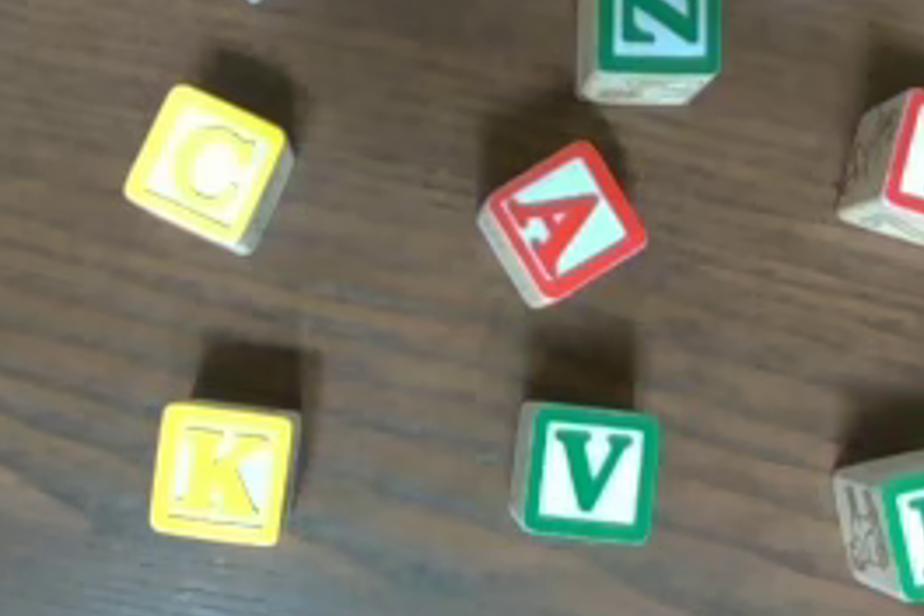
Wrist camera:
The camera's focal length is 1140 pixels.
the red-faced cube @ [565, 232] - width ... 0.032 m
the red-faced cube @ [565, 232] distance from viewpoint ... 0.267 m
